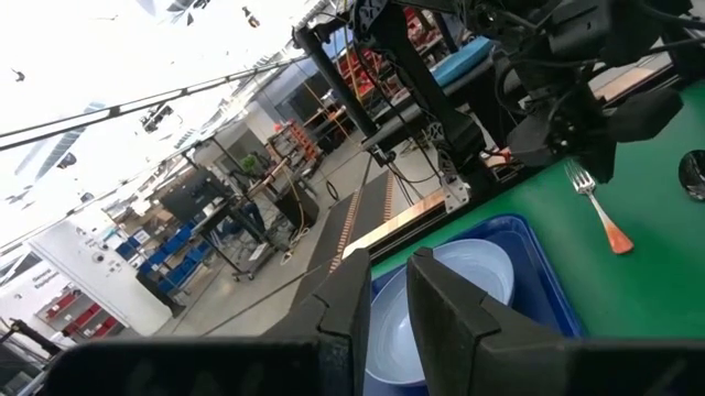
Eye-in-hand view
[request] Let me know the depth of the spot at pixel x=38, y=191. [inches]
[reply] 172.1 in
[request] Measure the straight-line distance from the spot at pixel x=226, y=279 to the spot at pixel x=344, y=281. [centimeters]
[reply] 554.2 cm
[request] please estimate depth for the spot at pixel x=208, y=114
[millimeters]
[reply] 5058 mm
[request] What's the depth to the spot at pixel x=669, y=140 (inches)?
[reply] 19.2 in
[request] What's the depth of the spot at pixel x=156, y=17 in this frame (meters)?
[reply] 3.528 m
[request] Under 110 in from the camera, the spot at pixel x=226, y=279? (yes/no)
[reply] No
